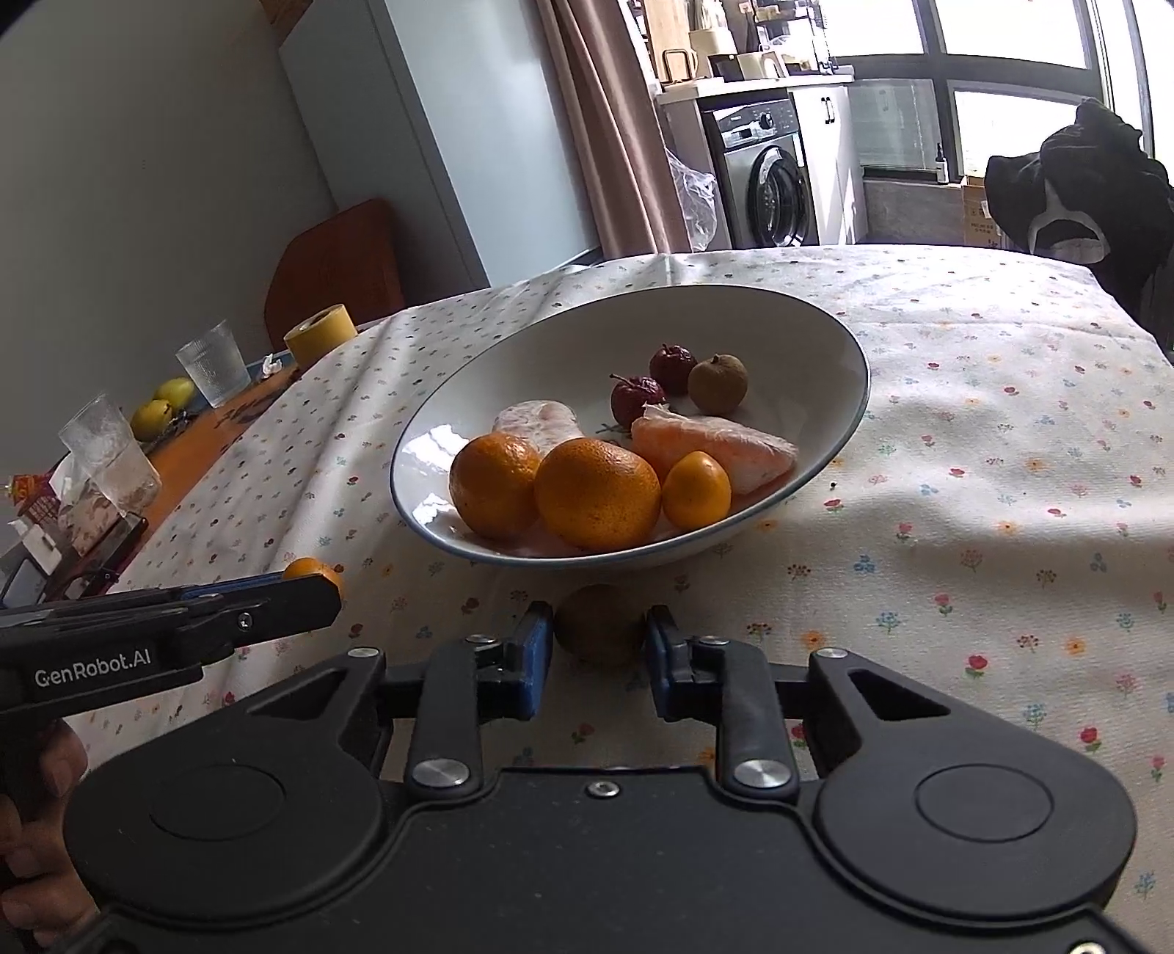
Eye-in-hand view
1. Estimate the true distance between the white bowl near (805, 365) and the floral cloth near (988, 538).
110 mm
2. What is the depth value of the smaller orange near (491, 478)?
192 mm
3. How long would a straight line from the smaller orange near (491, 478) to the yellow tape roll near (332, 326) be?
445 mm
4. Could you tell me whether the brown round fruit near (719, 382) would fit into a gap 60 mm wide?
yes
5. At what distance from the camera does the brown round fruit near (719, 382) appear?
231 mm
